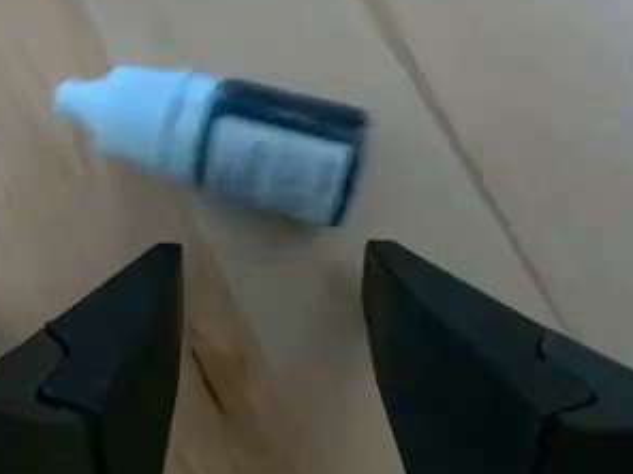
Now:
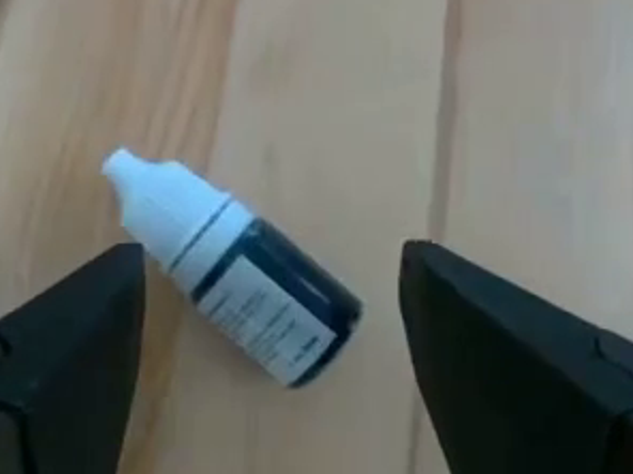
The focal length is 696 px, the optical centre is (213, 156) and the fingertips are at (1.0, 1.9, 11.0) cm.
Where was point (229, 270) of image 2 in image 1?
[218, 136]
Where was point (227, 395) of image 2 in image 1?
[269, 255]
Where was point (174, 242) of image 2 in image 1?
[149, 135]
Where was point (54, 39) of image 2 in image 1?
out of view
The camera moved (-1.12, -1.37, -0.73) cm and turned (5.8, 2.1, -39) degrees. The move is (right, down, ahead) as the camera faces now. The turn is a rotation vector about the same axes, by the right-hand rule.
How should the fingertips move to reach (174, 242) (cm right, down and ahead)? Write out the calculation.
Same point in image 1: (149, 135)
Lens distortion: small
Without the rotation = (149, 135) rotated by (-5.8, -2.1, 39) degrees = (130, 156)
Parallax in y = 156 - 242 = -86 px
Pixels from centre = 156 - 156 = 0 px
Depth = (focal length * move down - pixels from centre * move ahead) / parallax = (696 * (-1.37) - 0 * (-0.73)) / (-86) = (-953.52 - 0) / (-86) = -953.52 / (-86) = 11.1 cm
Right of the camera = (x - centre x) * depth / focal length = (174 - 213) * 11.1 / 696 = -0.6 cm
Down from the camera = (y - centre y) * depth / focal length = (242 - 156) * 11.1 / 696 = 1.4 cm
From the fingertips = (right, down, depth) - fingertips = (-0.6, 1.4, 11.1) - (1.0, 1.9, 11.0) = (-1.6, -0.5, 0.1) cm
Between the fingers? yes
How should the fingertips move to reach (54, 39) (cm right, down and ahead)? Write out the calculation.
Same point in image 1: out of view, so can't triangulate
Depth by eye ≈ 13.4 cm
Right of the camera = (x - centre x) * depth / focal length = (54 - 213) * 13.4 / 696 = -3.1 cm
Down from the camera = (y - centre y) * depth / focal length = (39 - 156) * 13.4 / 696 = -2.3 cm
From the fingertips = (right, down, depth) - fingertips = (-3.1, -2.3, 13.4) - (1.0, 1.9, 11.0) = (-4.1, -4.2, 2.4) cm
Between the fingers? no
